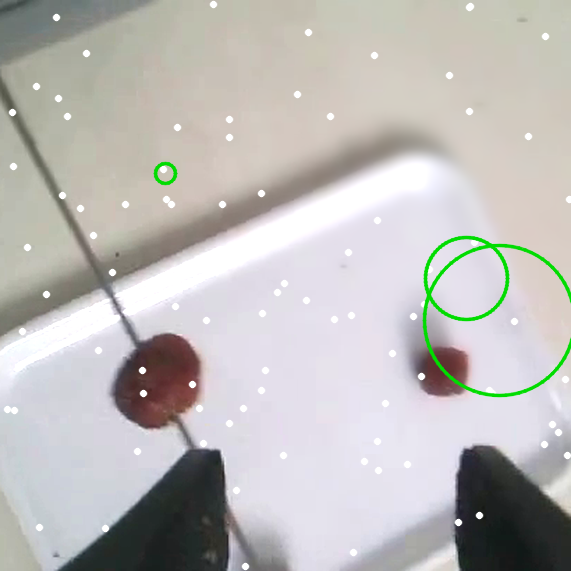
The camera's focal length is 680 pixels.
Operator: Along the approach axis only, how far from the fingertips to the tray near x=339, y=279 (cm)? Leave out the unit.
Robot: 23.0
